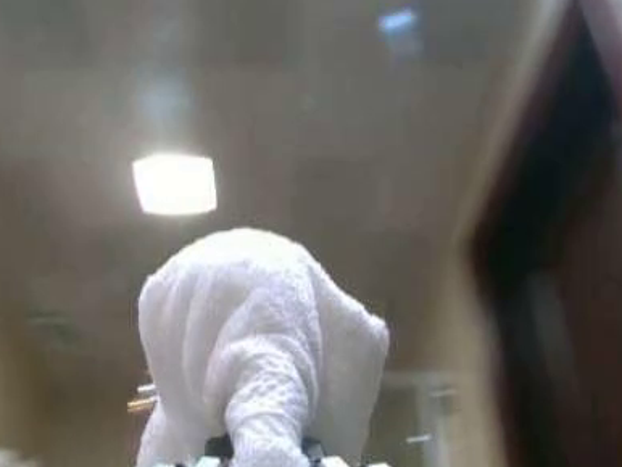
<question>How far back from the lens is the surface at (495,10) in feet?</question>
<answer>4.6 ft</answer>
<question>Depth to the surface at (199,31), please. (in feet)</question>
<answer>4.4 ft</answer>
<question>In the actual world, the surface at (493,253) is how far from the surface at (397,219) in feet?</question>
<answer>1.1 ft</answer>
<question>between the surface at (397,219) and the surface at (487,223) which is further from camera</question>
<answer>the surface at (397,219)</answer>
<question>the depth at the surface at (493,253) in feet?</question>
<answer>5.2 ft</answer>
<question>Looking at this photo, what's the depth of the surface at (161,182) in feet?</question>
<answer>5.4 ft</answer>
